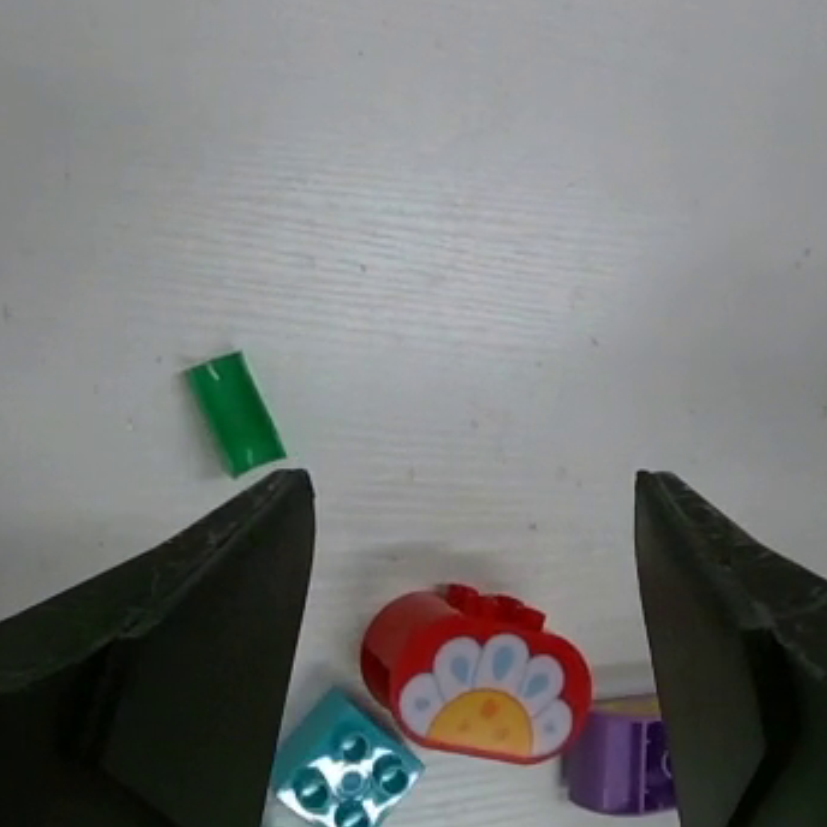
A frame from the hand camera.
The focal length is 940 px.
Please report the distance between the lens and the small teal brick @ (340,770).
About 0.261 meters
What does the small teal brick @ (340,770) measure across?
About 0.035 meters
